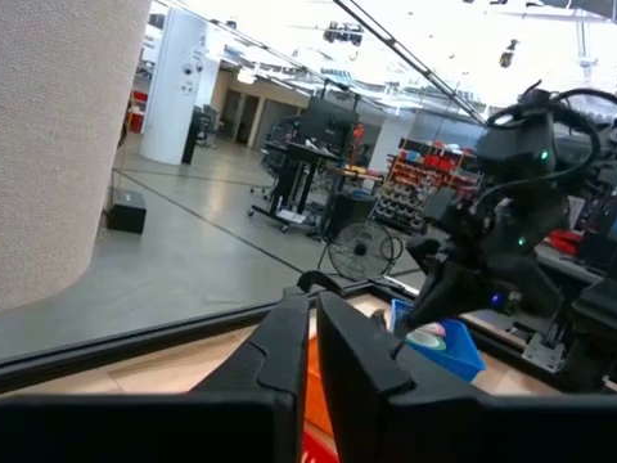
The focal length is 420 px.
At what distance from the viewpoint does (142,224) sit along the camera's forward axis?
2.739 metres

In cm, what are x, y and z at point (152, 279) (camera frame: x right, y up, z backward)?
(-81.8, -25.2, -211.5)

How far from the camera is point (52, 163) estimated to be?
14.1cm

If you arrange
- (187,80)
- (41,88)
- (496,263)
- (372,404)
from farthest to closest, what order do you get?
1. (187,80)
2. (496,263)
3. (41,88)
4. (372,404)

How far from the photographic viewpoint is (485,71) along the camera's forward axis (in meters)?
4.224

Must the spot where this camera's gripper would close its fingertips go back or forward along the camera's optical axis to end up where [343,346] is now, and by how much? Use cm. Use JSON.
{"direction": "back", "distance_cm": 3.2}

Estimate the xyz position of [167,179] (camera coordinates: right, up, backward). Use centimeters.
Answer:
(-150.1, 55.4, -432.5)

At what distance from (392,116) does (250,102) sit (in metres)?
1.585

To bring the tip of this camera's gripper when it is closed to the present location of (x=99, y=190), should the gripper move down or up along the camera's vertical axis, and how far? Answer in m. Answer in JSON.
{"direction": "up", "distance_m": 0.038}

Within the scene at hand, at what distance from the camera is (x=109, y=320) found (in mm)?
1633

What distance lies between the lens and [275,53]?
4474 mm

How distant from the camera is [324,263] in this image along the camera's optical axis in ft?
10.686

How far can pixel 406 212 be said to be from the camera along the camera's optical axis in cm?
421.0

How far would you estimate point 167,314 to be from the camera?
72.18 inches

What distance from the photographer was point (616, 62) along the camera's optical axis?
3891 mm

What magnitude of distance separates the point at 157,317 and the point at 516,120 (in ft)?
5.495

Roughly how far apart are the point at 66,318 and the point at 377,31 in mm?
3964

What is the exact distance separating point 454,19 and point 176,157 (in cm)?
304.9

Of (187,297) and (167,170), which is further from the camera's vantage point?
(167,170)

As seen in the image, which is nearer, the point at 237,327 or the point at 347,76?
the point at 237,327

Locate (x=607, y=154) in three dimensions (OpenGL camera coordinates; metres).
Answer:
(0.313, 0.080, -0.461)

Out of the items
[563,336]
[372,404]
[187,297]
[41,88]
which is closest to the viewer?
[372,404]

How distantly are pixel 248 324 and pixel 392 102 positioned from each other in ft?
14.239

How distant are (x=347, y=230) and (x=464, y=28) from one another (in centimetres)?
240.9

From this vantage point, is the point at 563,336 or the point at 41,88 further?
the point at 563,336

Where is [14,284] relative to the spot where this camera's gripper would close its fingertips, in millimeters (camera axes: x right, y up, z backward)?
(-109, 1, -33)

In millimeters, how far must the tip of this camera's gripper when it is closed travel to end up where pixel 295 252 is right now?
3171
